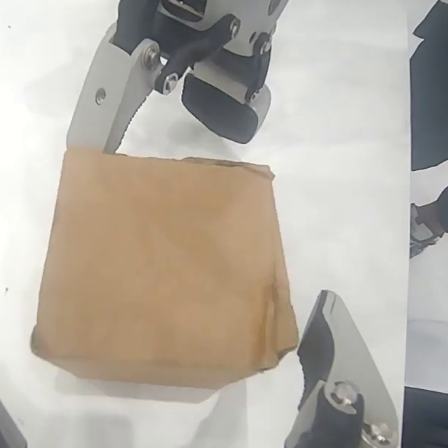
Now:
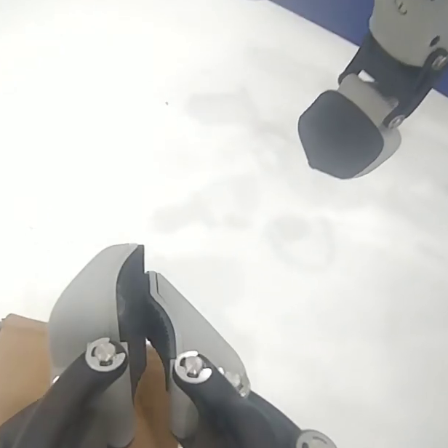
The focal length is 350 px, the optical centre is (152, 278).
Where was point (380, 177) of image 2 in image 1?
hidden
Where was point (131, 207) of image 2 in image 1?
out of view
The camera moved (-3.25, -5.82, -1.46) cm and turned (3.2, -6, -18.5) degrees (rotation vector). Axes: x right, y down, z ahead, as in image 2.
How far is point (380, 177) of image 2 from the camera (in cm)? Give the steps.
In image 1: hidden, so can't triangulate
Depth ≈ 30.1 cm
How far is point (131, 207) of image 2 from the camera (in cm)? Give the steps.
In image 1: out of view, so can't triangulate
Depth ≈ 26.8 cm
